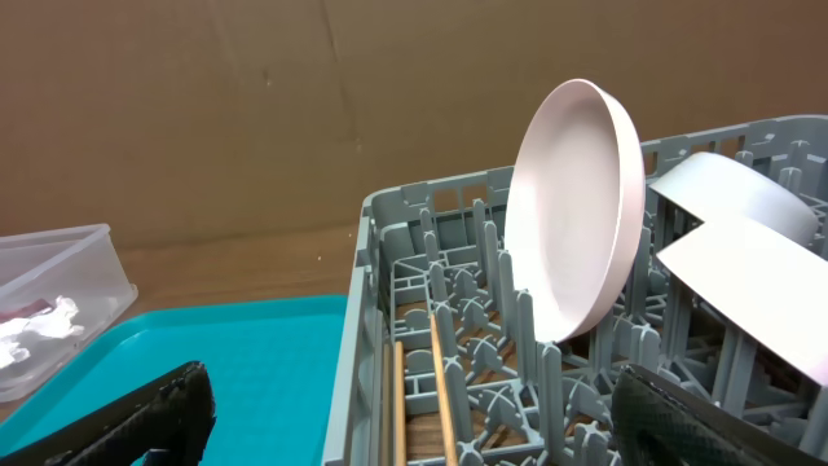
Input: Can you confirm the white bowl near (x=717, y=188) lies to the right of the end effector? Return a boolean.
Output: true
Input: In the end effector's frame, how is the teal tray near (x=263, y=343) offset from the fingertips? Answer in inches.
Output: 5.9 inches left, then 8.2 inches down, then 10.5 inches forward
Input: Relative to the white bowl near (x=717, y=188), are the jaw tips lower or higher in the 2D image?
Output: lower
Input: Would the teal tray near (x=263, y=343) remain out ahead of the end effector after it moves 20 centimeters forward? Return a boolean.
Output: true
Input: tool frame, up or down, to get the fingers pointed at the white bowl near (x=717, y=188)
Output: down
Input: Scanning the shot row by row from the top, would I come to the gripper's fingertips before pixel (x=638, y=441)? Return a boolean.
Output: true
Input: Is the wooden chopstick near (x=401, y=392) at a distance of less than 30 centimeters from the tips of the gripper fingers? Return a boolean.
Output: true
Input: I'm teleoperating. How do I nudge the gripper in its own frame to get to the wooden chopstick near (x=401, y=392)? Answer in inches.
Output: 0.3 inches left, then 6.5 inches down, then 6.3 inches forward
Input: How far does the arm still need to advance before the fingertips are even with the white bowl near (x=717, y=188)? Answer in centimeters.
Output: 22.7 centimeters
